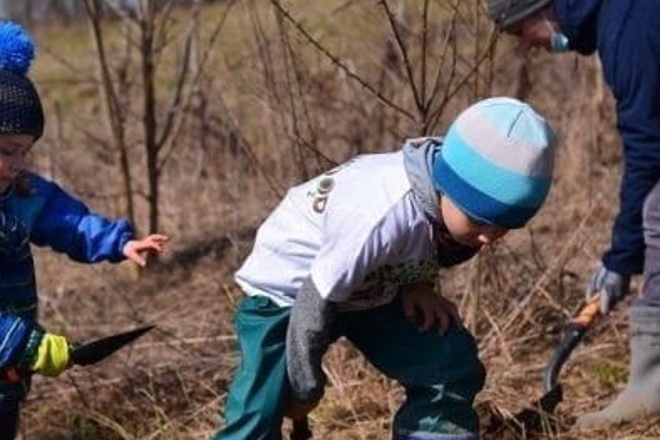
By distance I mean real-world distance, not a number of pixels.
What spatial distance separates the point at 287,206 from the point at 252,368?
0.42 m

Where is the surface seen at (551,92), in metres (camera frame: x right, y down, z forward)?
(1.74, -1.00, 11.90)

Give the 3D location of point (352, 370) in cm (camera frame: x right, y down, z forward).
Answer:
(9, 58, 578)

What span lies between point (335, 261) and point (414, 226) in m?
0.22

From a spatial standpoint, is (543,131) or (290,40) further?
(290,40)

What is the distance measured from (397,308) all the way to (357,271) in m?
0.44

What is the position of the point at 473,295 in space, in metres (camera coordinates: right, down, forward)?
(0.54, 0.29, 5.73)

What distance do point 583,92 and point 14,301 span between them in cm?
689

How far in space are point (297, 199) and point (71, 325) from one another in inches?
157

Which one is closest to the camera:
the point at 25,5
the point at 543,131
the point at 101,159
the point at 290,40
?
the point at 543,131

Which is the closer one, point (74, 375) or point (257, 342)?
point (257, 342)

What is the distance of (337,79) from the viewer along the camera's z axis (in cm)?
978

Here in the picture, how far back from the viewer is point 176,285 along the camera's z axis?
8674 millimetres

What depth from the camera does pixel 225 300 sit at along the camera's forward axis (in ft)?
24.9

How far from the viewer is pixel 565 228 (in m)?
8.62

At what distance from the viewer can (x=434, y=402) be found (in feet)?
12.5

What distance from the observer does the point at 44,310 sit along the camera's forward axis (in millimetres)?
7910

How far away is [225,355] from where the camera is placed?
6455 mm

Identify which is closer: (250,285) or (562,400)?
(250,285)

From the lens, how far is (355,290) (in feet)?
11.7

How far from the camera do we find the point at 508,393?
552cm

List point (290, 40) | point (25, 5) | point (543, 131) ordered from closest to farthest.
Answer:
point (543, 131) < point (290, 40) < point (25, 5)

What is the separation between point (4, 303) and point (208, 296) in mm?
3982
